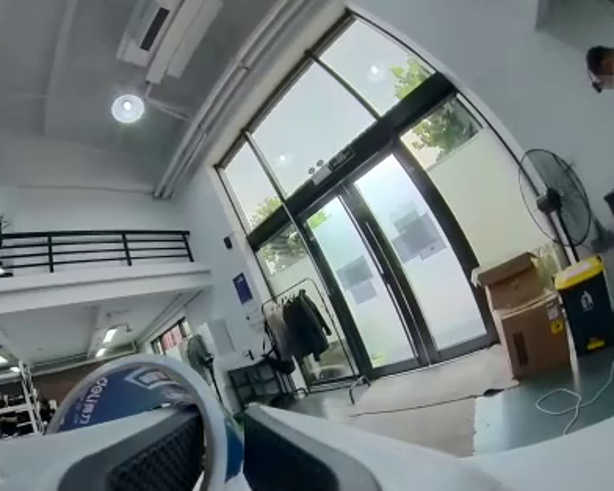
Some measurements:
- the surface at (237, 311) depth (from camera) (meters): 3.71
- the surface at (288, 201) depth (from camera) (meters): 3.54
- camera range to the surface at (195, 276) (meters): 3.89
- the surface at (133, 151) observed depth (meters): 4.28
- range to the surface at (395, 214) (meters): 2.86
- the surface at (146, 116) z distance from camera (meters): 3.87
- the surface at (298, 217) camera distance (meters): 3.48
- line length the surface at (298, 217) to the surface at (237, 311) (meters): 1.81
